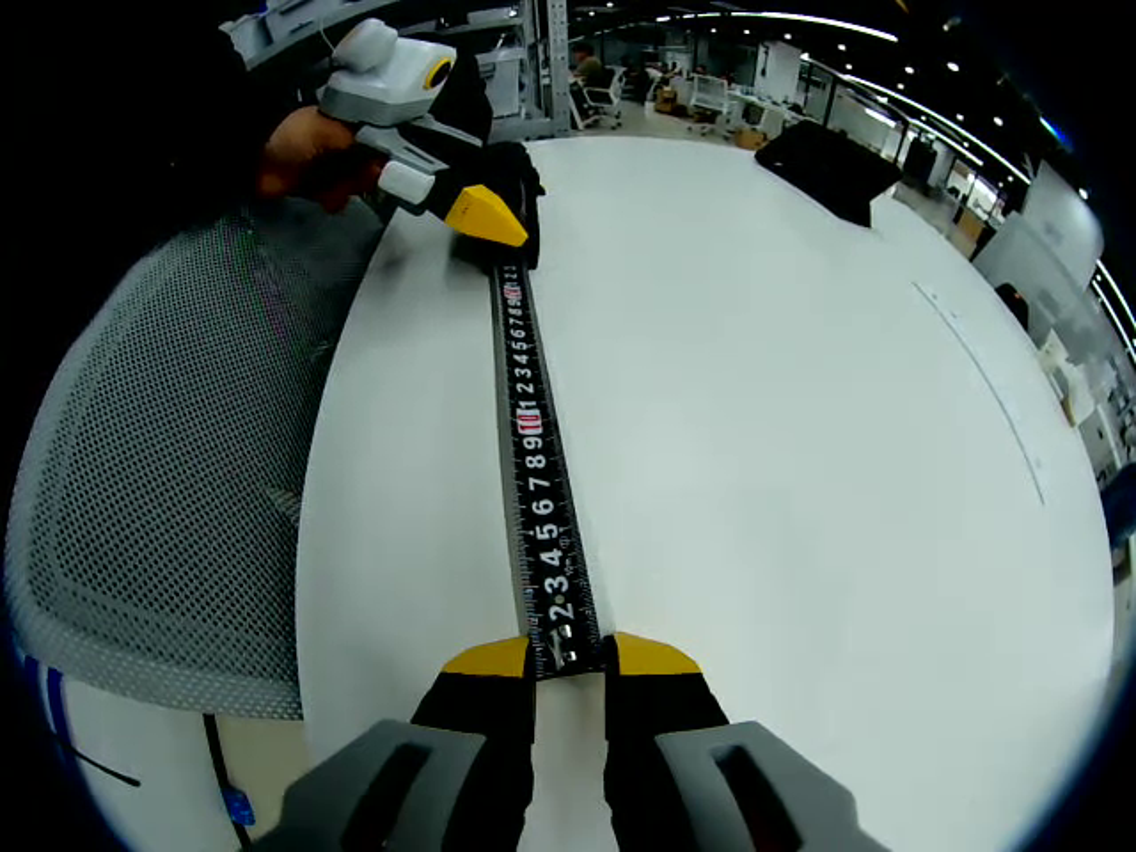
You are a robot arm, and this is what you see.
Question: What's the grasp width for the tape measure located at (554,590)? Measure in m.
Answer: Maybe 0.024 meters.

